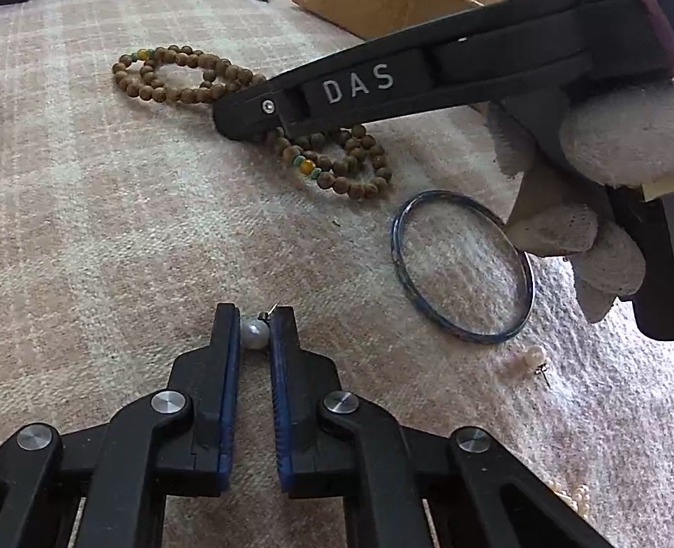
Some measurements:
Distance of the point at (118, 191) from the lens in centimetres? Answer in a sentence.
The camera sees the point at (118, 191) at a depth of 13.4 centimeters.
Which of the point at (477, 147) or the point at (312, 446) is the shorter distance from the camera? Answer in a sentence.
The point at (477, 147) and the point at (312, 446) differ in depth, and the closer of them is the point at (312, 446).
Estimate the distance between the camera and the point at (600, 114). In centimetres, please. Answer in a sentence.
The estimated depth of the point at (600, 114) from the camera is 8.1 centimeters.
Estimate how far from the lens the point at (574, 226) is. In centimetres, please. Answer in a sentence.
From the lens, the point at (574, 226) is about 11.9 centimeters away.
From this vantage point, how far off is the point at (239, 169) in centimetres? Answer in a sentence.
The point at (239, 169) lies at roughly 15.8 centimeters from the camera.
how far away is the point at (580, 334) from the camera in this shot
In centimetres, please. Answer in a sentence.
The camera is separated from the point at (580, 334) by 17.2 centimeters.
